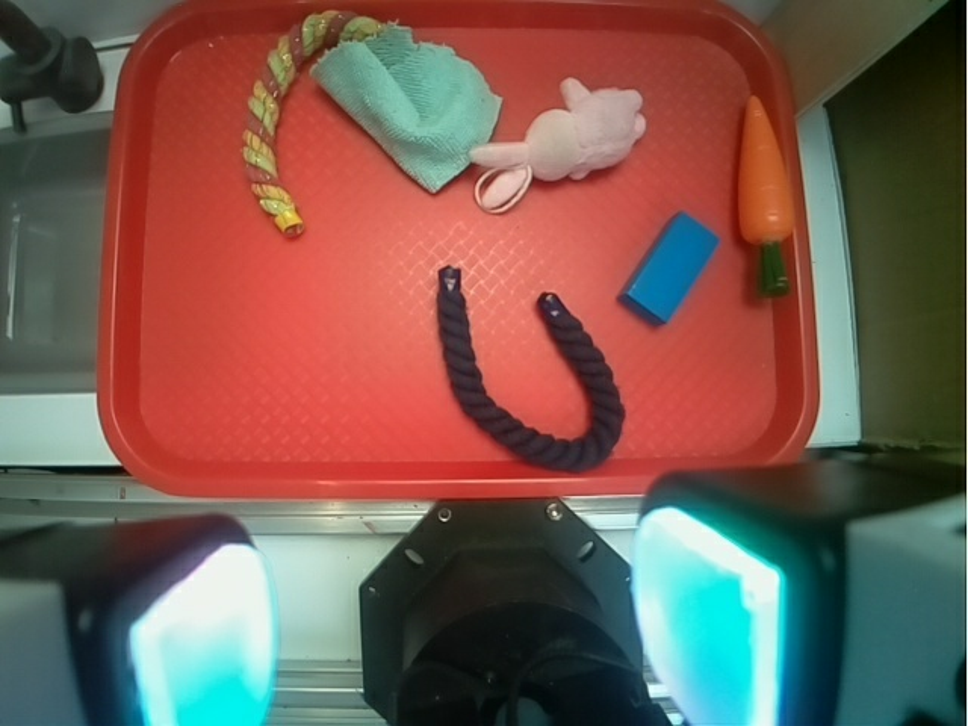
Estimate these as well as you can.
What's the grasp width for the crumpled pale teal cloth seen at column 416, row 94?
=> I'd estimate 8.3 cm.
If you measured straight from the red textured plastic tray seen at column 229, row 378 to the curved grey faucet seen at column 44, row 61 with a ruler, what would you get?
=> It comes to 22.2 cm.
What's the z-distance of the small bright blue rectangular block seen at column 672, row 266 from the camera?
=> Looks like 27.7 cm.
